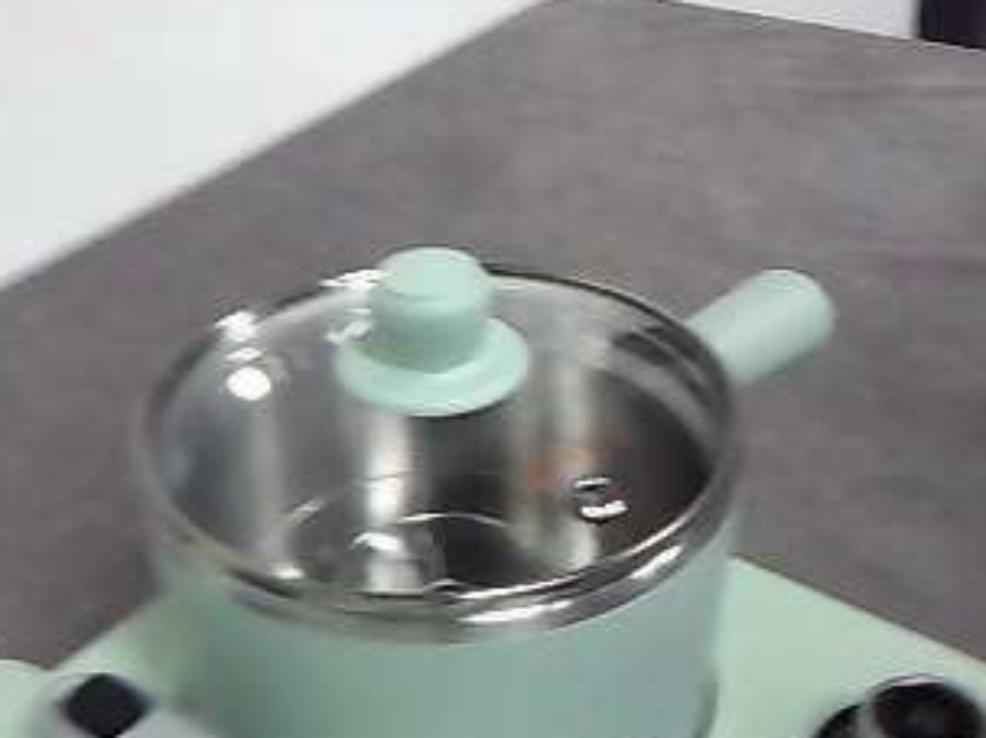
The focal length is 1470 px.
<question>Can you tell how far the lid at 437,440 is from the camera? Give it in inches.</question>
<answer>Estimated at 14.8 in.</answer>
